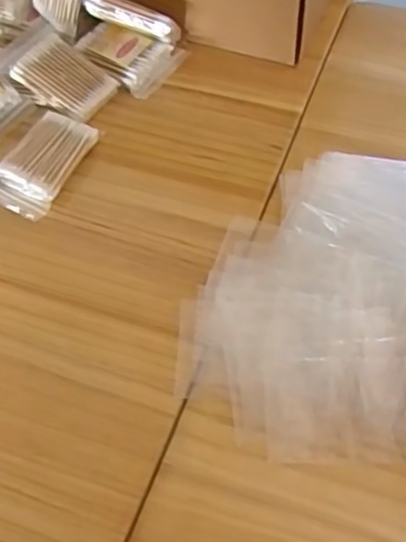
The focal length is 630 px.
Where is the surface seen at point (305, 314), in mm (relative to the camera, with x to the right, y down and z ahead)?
(68, 30, 417)

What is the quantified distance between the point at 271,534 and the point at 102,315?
18.9 centimetres

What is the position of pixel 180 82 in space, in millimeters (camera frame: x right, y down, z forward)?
(-18, -160, 558)

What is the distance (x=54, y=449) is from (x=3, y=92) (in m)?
0.304

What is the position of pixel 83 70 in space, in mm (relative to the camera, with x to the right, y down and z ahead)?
(-100, -166, 547)

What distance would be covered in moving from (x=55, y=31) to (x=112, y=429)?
0.356 metres

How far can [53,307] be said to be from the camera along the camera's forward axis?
0.458 metres

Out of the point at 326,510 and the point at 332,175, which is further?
the point at 332,175

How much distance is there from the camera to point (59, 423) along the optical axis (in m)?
0.405

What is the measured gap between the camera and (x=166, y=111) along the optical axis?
21.47 inches

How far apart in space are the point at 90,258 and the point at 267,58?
0.241 m

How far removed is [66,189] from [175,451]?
222 millimetres

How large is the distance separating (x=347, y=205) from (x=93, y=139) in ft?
0.690

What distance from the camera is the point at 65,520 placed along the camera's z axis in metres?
0.374

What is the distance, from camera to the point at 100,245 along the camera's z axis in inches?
18.95

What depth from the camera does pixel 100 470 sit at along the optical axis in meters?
0.390

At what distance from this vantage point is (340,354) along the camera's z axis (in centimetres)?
40.3

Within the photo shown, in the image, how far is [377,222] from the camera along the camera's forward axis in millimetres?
443

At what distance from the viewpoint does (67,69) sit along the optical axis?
1.785 ft
